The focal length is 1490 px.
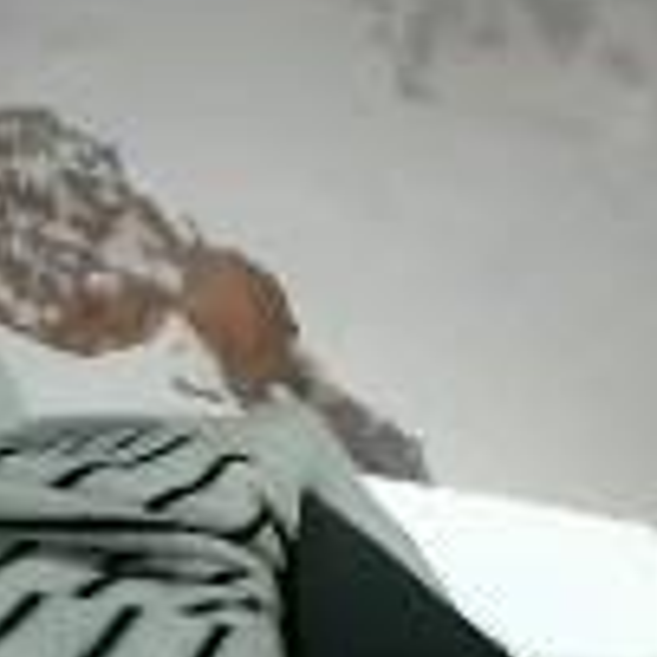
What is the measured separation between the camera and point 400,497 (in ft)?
2.196

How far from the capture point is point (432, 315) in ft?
2.348

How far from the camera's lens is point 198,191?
28.45 inches

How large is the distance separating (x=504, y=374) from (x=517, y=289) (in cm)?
4.7

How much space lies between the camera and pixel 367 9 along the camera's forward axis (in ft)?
2.610

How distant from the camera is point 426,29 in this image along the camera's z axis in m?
0.796

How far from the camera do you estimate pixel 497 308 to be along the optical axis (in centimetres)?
72.4

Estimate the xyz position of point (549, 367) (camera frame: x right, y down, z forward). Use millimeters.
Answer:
(105, 19, 714)

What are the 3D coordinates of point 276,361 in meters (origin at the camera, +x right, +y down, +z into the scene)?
(-0.024, 0.015, 0.690)

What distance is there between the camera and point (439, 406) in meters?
0.695

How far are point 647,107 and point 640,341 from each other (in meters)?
0.142

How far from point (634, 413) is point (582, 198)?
0.390ft

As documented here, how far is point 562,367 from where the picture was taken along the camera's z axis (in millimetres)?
715

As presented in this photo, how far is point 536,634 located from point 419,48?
1.035ft

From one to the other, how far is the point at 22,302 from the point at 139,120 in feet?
0.380

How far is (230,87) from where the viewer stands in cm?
75.4

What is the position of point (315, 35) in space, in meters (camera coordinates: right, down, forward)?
(-0.007, -0.153, 0.781)

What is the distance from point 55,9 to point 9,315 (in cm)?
17.8
